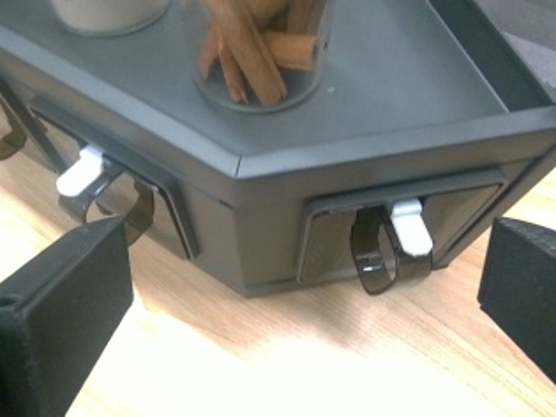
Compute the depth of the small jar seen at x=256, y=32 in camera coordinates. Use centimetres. 12.7 cm
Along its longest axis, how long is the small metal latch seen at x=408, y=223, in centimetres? 2.0 cm
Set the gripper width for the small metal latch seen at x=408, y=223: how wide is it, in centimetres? 1.1 cm
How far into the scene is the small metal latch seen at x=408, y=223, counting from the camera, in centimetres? 14.6 cm
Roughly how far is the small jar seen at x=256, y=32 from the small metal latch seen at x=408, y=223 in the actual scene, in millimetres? 88 mm
